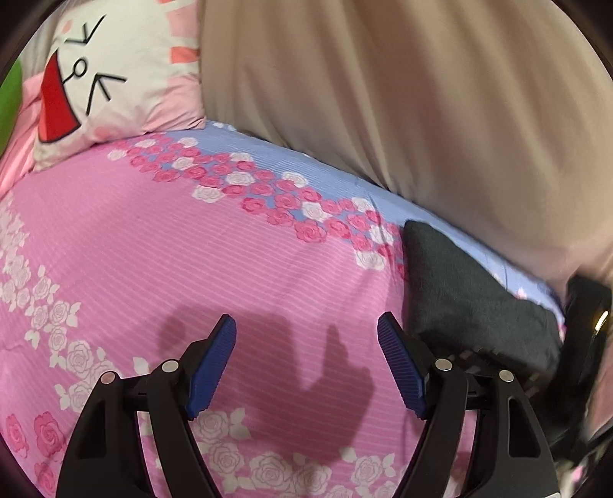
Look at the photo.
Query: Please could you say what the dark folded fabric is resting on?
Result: The dark folded fabric is on the floral sheet.
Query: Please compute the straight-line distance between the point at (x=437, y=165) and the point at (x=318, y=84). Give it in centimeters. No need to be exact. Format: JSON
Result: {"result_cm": 23}
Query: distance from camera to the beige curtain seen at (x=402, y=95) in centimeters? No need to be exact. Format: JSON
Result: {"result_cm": 26}
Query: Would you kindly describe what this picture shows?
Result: A black gripper is held over a pink floral bedsheet, with a dark folded cloth on the right, a patterned pillow at the upper left and a beige curtain behind.
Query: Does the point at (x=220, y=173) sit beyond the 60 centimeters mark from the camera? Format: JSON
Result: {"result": false}
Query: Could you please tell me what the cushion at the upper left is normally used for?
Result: Resting or leaning on
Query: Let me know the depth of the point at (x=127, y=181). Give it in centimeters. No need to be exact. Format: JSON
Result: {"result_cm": 23}
